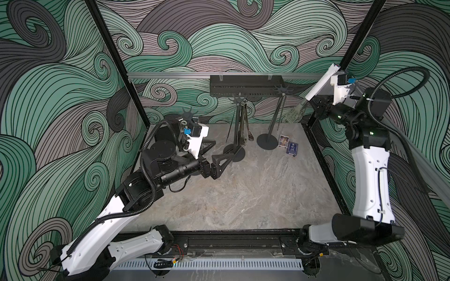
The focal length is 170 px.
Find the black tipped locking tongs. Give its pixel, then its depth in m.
(243, 107), 0.750 m
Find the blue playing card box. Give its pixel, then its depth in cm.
(292, 149), 107.7 cm
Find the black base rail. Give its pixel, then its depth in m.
(291, 241), 0.759 m
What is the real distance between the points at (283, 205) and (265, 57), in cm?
78.4
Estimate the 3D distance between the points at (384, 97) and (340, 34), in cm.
58.7
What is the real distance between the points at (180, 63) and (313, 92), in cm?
69.3
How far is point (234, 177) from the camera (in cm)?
97.3
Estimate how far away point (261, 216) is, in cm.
83.6
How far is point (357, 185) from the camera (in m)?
0.442
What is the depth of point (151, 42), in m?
0.846
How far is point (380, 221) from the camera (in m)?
0.381
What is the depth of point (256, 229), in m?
0.815
